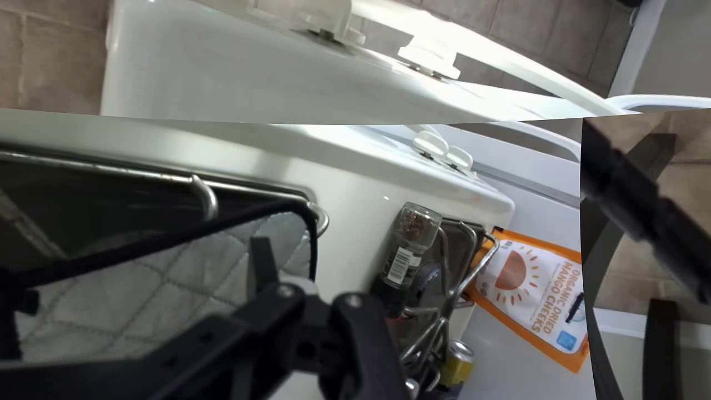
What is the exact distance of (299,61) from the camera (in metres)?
0.194

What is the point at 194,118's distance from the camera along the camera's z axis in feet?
0.592

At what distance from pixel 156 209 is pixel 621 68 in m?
2.005

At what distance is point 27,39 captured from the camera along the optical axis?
2.694 ft

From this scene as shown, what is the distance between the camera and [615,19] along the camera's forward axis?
1620 mm

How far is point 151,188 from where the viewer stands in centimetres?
18.4

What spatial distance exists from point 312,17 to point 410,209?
0.133 metres

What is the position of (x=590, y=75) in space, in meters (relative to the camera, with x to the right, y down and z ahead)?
(0.946, -0.515, 1.657)

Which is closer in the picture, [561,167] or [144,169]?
[144,169]

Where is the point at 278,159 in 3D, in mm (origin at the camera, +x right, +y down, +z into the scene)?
(-41, -22, 209)

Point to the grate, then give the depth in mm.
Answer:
(111, 169), 174 mm

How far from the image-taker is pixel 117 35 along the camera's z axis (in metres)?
0.155

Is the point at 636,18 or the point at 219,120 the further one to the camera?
the point at 636,18

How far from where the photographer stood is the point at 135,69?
0.162 m

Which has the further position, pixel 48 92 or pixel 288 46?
pixel 48 92

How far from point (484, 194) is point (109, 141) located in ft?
0.743

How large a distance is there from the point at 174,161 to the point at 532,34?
1.565 meters

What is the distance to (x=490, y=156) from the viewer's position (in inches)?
11.26
